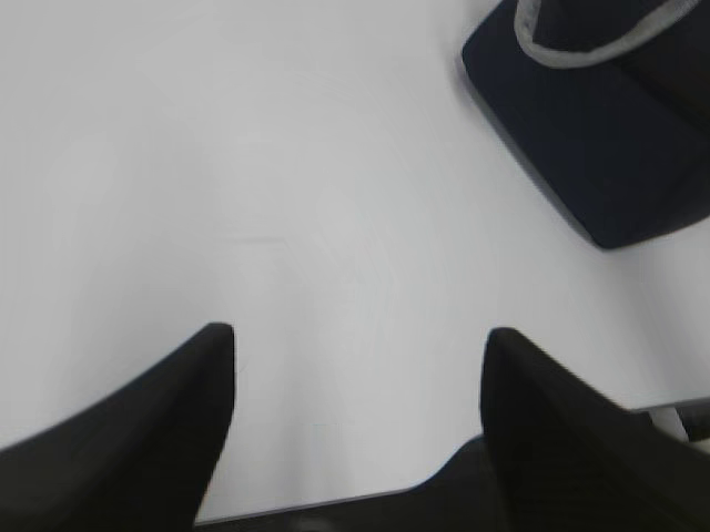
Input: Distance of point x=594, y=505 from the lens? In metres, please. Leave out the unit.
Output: 0.073
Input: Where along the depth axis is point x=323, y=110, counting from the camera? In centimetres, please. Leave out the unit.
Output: 48.6
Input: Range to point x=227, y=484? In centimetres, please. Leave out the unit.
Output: 31.8
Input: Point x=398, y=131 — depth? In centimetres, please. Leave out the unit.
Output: 48.3
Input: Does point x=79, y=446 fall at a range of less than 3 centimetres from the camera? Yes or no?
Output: no
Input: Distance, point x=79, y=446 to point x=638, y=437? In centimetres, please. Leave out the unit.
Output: 7.5
